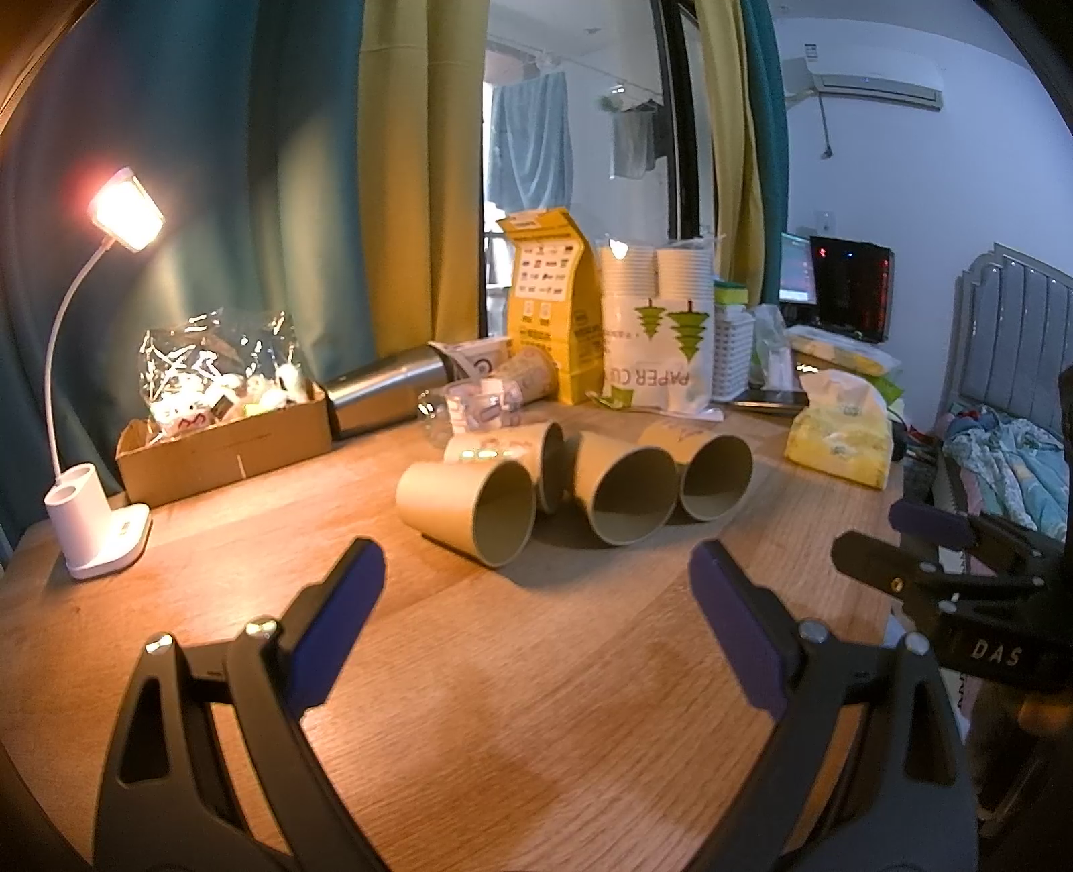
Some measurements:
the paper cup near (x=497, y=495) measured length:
9.4 centimeters
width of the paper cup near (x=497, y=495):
5.6 centimeters
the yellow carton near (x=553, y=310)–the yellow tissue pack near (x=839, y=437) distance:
37.6 centimeters
